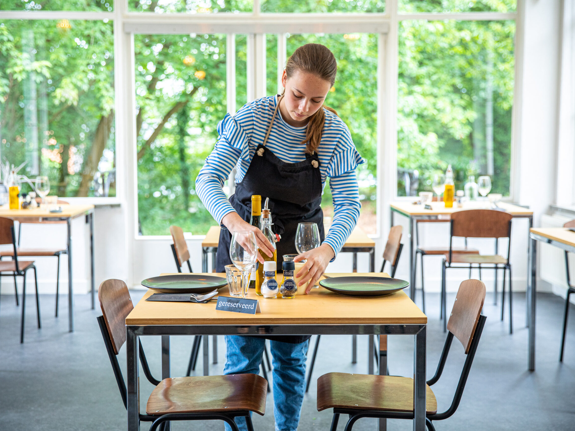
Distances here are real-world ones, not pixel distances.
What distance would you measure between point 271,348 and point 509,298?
111 inches

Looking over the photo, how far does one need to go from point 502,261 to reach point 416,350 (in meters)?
2.71

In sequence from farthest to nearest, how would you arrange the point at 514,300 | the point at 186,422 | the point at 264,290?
the point at 514,300
the point at 186,422
the point at 264,290

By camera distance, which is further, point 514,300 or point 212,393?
point 514,300

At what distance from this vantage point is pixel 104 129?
16.2 ft

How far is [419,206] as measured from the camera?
4349mm

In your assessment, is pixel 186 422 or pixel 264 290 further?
pixel 186 422

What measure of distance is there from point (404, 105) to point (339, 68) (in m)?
0.65

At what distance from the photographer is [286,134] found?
1870 mm

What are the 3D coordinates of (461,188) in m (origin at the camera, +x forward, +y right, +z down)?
(5.13, 1.54, -0.23)

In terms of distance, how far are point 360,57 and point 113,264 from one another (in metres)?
2.80

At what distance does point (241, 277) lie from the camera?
63.5 inches

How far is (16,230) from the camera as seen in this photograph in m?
4.79

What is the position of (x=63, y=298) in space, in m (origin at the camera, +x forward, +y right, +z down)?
(4.76, -1.86, 0.69)

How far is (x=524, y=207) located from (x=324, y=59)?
3836mm

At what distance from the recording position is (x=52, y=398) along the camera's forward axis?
8.97 ft

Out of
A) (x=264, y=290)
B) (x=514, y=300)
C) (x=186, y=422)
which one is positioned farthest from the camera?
(x=514, y=300)

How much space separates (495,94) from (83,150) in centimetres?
360

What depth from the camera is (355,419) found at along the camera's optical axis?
1.57m

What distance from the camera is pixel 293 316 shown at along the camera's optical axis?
4.67ft

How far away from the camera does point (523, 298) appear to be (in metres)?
4.87

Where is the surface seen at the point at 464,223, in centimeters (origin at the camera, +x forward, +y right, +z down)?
(378, 116, 5)

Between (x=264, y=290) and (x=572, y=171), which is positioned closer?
(x=264, y=290)
